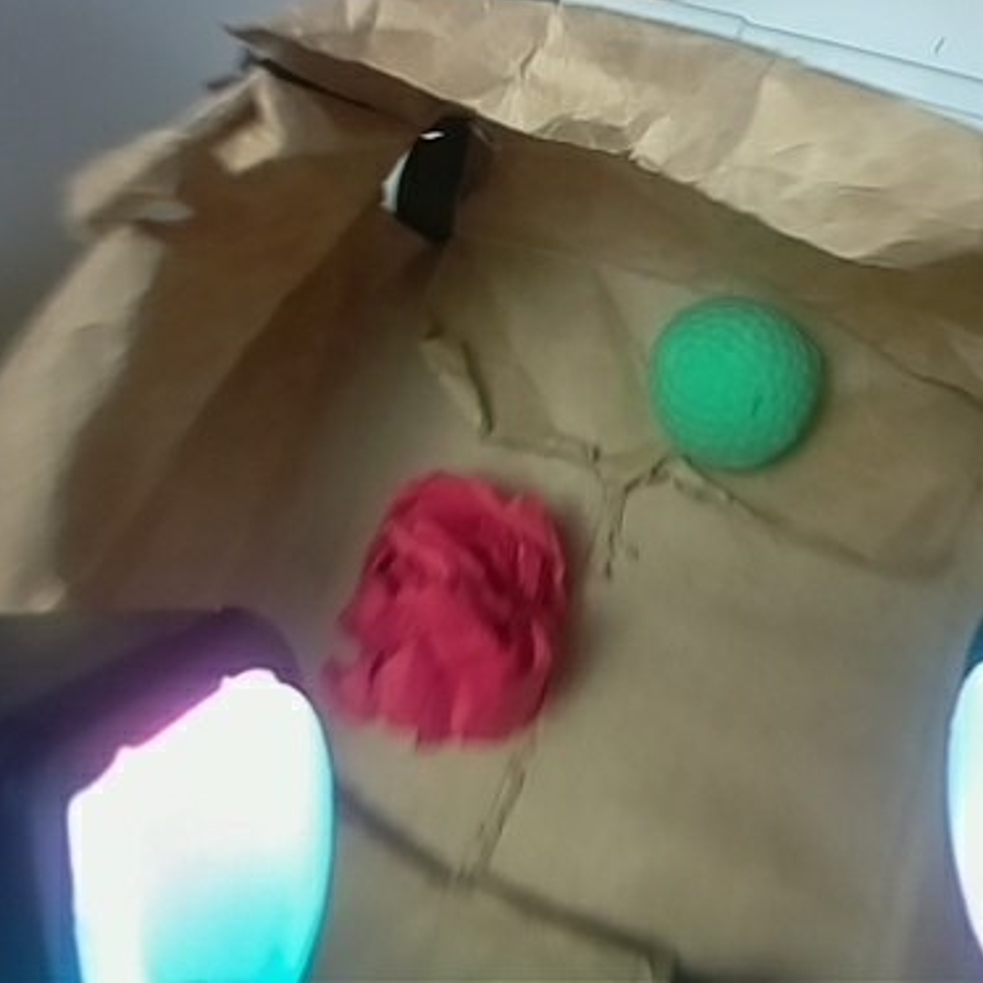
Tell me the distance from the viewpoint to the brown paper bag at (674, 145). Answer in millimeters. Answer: Around 120 millimeters.
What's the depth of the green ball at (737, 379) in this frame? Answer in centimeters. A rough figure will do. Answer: Around 19 centimeters.
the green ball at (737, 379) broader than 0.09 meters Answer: No.
